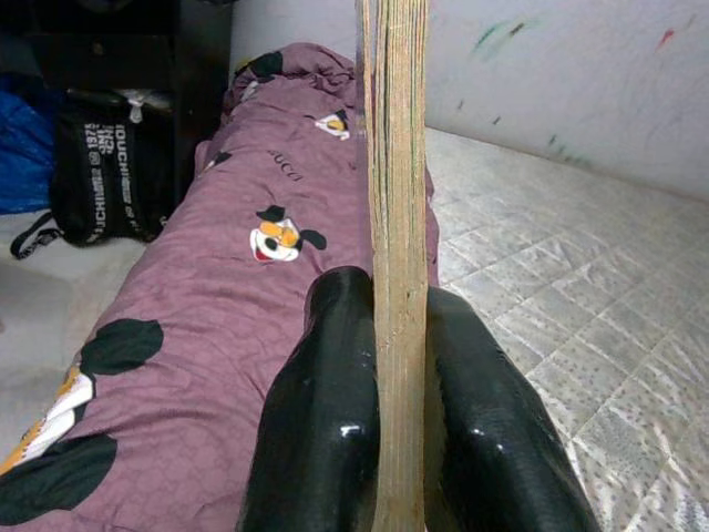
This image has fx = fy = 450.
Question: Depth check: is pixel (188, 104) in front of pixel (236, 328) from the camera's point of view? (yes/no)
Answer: no

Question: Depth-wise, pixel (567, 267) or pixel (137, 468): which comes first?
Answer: pixel (137, 468)

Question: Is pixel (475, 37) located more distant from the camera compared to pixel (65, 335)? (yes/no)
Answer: yes

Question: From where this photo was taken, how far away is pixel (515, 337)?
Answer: about 68.9 centimeters

